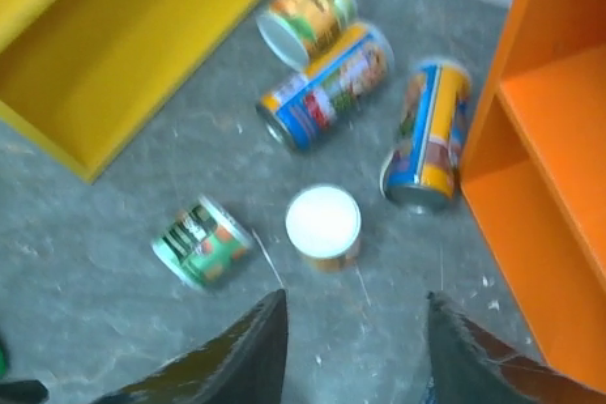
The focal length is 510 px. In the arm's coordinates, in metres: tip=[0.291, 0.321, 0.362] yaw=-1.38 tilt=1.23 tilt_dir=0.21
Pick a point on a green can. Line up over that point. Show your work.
Green can: pixel (204, 241)
Spot straight below the gripper: (376, 392)
Error right in the picture ≈ -0.154 m
Error up in the picture ≈ 0.127 m
Picture right, in the arm's axes = (cos(yaw), sin(yaw)) = (cos(-1.38), sin(-1.38)) = (0.190, -0.982)
Picture up, in the arm's axes = (-sin(yaw), cos(yaw)) = (0.982, 0.190)
Move = error right × picture right + error up × picture up = -0.154 × (0.190, -0.982) + 0.127 × (0.982, 0.190) = (0.095, 0.175) m
Goal = tip + move = (0.291, 0.321) + (0.095, 0.175) = (0.386, 0.496) m
Length of the move = √(0.095² + 0.175²) = 0.199 m
Lined up to begin with (within 0.02 m)? 0.199 ≥ 0.02, so no
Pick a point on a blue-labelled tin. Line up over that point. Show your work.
Blue-labelled tin: pixel (308, 103)
Spot straight below the gripper: (376, 392)
Error right in the picture ≈ -0.063 m
Error up in the picture ≈ 0.269 m
Picture right, in the arm's axes = (cos(yaw), sin(yaw)) = (cos(-1.38), sin(-1.38)) = (0.190, -0.982)
Picture up, in the arm's axes = (-sin(yaw), cos(yaw)) = (0.982, 0.190)
Move = error right × picture right + error up × picture up = -0.063 × (0.190, -0.982) + 0.269 × (0.982, 0.190) = (0.252, 0.113) m
Goal = tip + move = (0.291, 0.321) + (0.252, 0.113) = (0.543, 0.434) m
Length of the move = √(0.252² + 0.113²) = 0.276 m
Lined up to begin with (within 0.02 m)? 0.276 ≥ 0.02, so no
